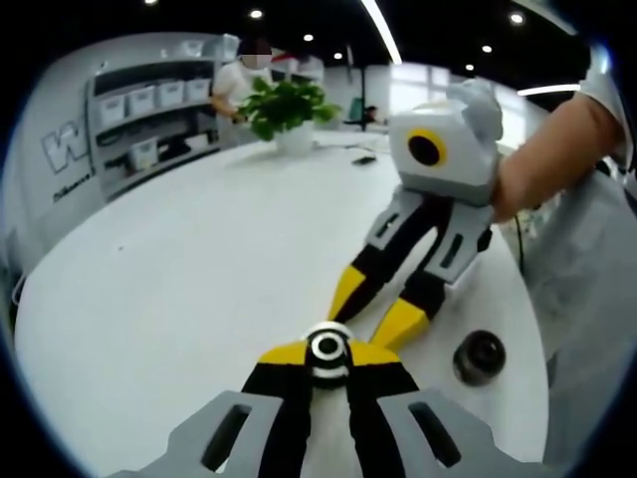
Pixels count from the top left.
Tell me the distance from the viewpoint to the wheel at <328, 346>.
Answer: Estimated at 117 mm.
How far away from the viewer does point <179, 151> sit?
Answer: I'd estimate 1684 mm.
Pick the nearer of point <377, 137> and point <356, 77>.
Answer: Point <377, 137> is the nearer one.
